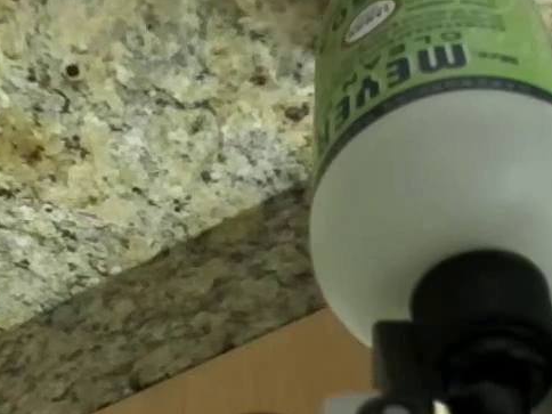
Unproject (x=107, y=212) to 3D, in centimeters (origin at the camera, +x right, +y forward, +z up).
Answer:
(-7.3, 37.5, -0.3)

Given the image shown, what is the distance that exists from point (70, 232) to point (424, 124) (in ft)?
0.794

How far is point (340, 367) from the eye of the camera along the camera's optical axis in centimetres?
28.7

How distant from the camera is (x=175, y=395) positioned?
12.59 inches

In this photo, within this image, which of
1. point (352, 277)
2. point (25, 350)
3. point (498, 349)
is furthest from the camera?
point (25, 350)

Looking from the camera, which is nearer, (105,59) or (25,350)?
(105,59)

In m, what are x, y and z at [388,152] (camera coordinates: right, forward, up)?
(0.024, 0.177, 0.011)

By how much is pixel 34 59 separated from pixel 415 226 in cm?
20.5

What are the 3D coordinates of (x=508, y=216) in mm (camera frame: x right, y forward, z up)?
(47, 168, -2)

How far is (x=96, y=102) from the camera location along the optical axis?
1.115 ft

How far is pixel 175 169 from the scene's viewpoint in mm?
361

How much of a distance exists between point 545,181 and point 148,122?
20.9cm

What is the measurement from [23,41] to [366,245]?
196mm

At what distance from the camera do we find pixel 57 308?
40.7 cm

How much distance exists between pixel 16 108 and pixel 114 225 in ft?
0.222

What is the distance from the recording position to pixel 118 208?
1.228 ft

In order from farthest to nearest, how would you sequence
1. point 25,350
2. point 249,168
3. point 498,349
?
point 25,350, point 249,168, point 498,349

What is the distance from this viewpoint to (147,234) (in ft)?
1.264

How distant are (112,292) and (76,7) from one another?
0.441ft

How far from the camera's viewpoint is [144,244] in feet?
1.277

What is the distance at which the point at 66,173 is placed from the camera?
361 millimetres

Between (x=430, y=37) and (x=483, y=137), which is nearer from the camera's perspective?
(x=483, y=137)

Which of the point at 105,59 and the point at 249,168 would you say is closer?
the point at 105,59
